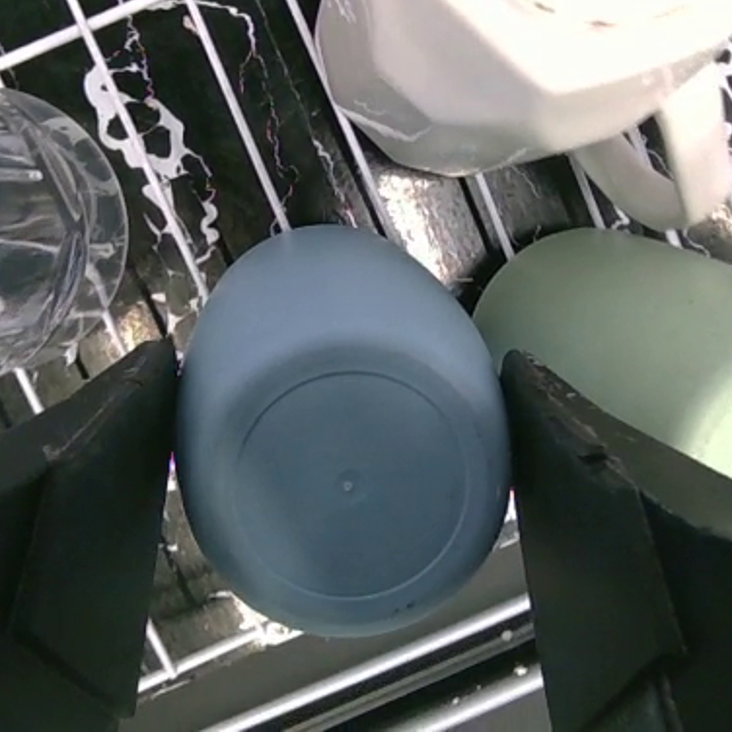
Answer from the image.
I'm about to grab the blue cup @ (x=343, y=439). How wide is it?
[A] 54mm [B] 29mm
[A]
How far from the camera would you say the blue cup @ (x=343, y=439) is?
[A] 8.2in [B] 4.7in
[B]
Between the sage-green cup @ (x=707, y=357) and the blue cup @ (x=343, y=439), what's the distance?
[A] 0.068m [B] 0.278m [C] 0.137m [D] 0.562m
[A]
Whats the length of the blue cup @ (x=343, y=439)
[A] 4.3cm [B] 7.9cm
[B]
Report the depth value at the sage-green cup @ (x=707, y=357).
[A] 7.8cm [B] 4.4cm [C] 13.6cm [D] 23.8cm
[C]
